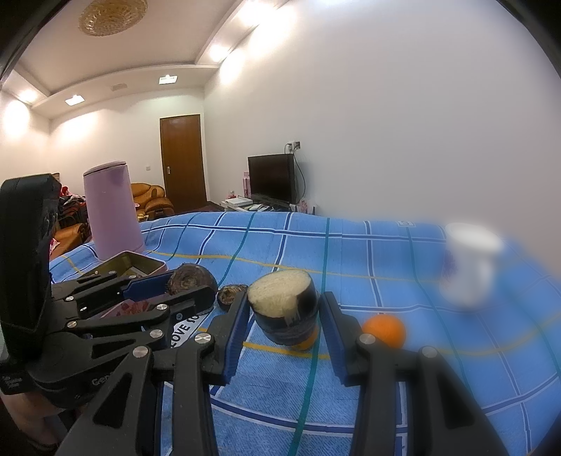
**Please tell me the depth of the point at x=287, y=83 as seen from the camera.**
165.1cm

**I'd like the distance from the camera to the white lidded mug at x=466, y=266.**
19.6cm

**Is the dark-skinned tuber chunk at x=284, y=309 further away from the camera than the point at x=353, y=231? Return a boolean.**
False

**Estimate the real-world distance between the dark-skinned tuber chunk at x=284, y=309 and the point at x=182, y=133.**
469.3cm

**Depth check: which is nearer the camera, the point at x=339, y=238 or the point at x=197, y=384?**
The point at x=197, y=384

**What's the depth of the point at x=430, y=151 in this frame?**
91.1cm

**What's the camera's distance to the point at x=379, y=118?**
109.9cm

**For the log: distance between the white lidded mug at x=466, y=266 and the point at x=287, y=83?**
212.1cm

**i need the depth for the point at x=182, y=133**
366.4cm

